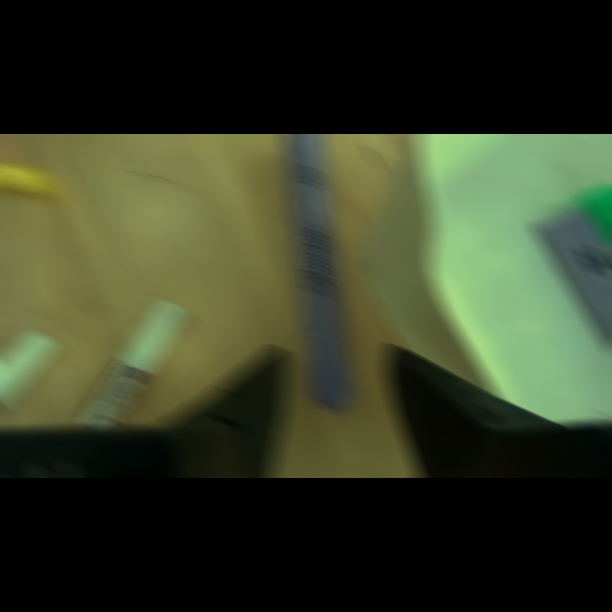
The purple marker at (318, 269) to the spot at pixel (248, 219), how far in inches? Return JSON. {"estimate_in": 1.7}
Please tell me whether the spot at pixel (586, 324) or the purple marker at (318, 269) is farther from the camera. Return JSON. {"estimate": "spot at pixel (586, 324)"}
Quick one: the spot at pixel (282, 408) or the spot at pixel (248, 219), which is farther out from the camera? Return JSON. {"estimate": "spot at pixel (248, 219)"}
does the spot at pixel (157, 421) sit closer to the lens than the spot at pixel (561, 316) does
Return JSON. {"estimate": true}
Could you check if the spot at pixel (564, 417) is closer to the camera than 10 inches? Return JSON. {"estimate": true}
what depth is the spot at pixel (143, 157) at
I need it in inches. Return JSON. {"estimate_in": 5.5}
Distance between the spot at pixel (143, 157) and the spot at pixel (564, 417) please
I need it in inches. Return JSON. {"estimate_in": 9.0}
